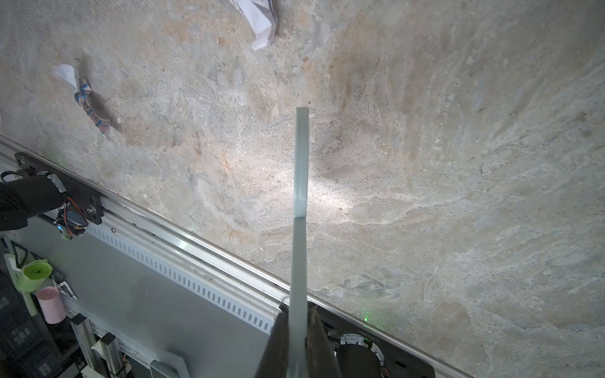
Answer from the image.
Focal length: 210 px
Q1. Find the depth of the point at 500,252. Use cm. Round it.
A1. 21

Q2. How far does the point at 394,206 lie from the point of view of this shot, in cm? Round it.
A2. 23

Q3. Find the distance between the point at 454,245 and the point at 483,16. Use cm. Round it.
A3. 19

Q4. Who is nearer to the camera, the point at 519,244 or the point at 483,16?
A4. point at 483,16

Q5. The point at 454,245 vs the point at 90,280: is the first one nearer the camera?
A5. yes

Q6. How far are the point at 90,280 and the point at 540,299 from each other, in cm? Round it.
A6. 83

